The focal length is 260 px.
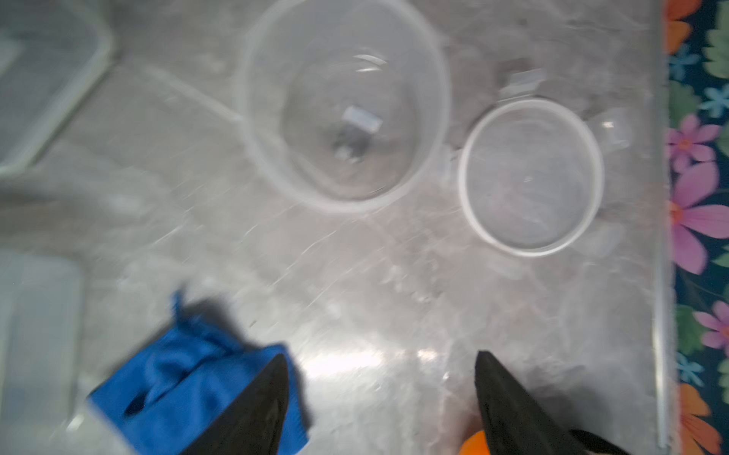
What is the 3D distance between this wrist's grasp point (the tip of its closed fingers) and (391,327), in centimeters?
18.7

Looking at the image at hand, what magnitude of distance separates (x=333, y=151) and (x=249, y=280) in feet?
0.506

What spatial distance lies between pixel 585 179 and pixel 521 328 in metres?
0.167

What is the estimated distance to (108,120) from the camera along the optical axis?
0.844 ft

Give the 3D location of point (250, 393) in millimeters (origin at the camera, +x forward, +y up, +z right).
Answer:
(78, -49, -37)

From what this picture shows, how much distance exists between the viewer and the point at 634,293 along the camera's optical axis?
0.282 meters

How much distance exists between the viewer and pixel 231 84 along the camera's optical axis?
261 mm

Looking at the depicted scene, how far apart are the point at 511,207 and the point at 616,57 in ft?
0.630

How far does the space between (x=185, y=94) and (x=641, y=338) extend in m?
0.548

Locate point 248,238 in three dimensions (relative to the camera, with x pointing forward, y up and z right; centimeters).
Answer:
(26.6, -1.6, -13.1)

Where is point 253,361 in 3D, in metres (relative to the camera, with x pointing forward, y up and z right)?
(0.258, -0.132, -0.121)

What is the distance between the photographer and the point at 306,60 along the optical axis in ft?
0.865

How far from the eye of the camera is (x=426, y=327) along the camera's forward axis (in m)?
0.274

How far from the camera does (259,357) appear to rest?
0.262 m

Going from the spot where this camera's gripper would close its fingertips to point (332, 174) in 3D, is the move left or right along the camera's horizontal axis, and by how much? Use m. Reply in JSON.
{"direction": "left", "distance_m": 0.043}

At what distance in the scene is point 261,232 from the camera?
266 mm

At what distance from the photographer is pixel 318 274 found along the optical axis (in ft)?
0.883

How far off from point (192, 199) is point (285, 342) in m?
0.170

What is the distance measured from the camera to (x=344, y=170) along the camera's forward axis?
0.268 metres

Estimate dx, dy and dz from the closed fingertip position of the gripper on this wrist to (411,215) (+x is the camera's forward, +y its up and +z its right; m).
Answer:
(0.176, 0.057, 0.040)

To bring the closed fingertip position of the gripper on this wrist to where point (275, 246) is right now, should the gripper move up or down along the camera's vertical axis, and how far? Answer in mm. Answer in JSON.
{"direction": "up", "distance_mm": 27}

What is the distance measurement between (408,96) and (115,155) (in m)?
0.306
